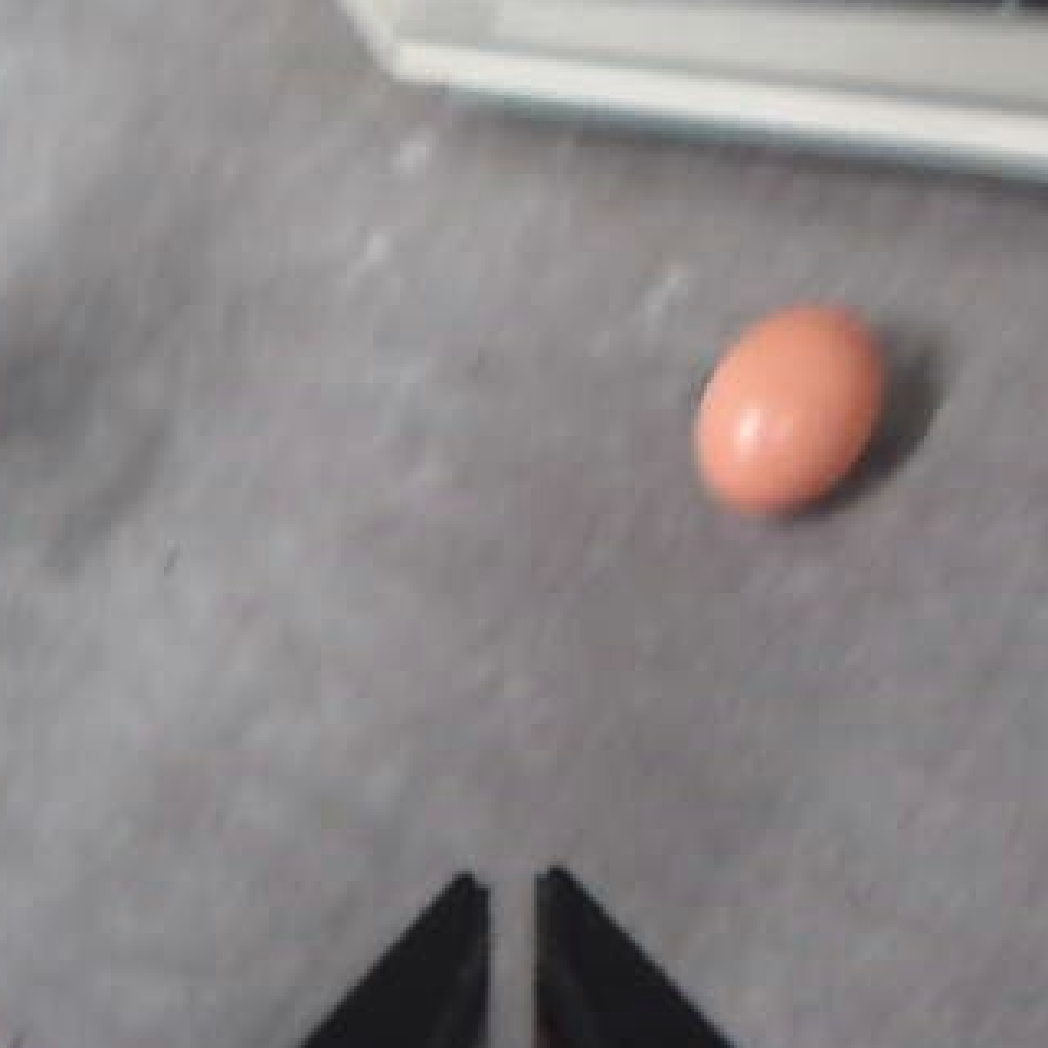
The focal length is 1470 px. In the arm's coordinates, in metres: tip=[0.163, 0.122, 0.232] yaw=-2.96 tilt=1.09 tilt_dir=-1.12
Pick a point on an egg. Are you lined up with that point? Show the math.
Egg: pixel (790, 414)
Spot straight below the gripper: below the picture
Gap right in the picture ≈ -0.005 m
Gap up in the picture ≈ 0.199 m
Picture right, in the arm's axes = (cos(yaw), sin(yaw)) = (cos(-2.96), sin(-2.96)) = (-0.984, -0.181)
Picture up, in the arm's axes = (-sin(yaw), cos(yaw)) = (0.181, -0.984)
Move = gap right · picture right + gap up · picture up = -0.005 · (-0.984, -0.181) + 0.199 · (0.181, -0.984) = (0.041, -0.195) m
Target = tip + move = (0.163, 0.122) + (0.041, -0.195) = (0.204, -0.073) m
Distance to move = √(0.041² + (-0.195)²) = 0.199 m
Lined up (within 0.02 m)? 0.199 ≥ 0.02, so no
